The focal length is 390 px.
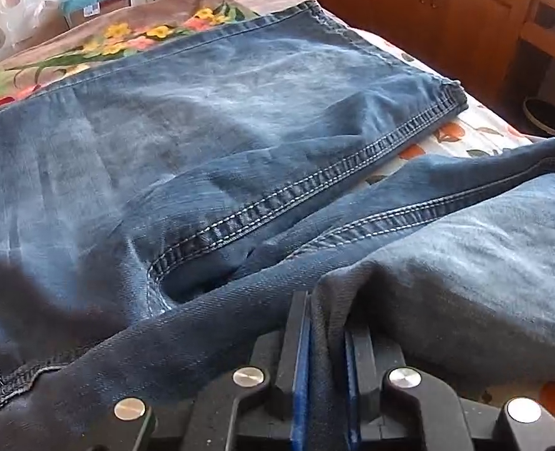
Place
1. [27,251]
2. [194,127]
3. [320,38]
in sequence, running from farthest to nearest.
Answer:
[320,38], [194,127], [27,251]

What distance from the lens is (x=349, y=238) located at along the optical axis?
0.148 m

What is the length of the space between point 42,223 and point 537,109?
146.9 centimetres

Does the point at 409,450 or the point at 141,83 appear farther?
the point at 141,83

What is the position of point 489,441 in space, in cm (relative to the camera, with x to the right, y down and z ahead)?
(3.9, 4.2, 5.7)

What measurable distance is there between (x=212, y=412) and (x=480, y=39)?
1.372 metres

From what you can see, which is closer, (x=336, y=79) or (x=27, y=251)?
(x=27, y=251)

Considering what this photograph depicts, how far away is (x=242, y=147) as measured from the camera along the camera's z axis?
0.782ft

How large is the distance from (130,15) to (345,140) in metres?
1.152

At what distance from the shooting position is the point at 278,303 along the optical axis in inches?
4.60

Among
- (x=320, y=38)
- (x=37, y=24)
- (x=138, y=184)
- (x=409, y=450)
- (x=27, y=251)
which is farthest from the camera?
(x=37, y=24)

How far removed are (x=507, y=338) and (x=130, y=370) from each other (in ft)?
0.399

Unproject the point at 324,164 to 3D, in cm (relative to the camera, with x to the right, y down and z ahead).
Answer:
(2.4, -3.2, 20.2)

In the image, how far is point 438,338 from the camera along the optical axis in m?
0.106

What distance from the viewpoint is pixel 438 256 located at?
0.112m

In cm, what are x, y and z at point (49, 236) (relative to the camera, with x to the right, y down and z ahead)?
(-12.5, 0.7, 18.6)

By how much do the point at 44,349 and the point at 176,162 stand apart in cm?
13.4

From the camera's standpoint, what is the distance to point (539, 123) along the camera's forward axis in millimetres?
1081

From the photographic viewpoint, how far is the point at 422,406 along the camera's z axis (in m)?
0.064

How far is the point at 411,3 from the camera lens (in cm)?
122.0

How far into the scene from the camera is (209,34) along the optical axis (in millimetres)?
333

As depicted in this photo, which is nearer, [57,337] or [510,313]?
[510,313]

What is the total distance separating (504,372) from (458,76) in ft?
4.494
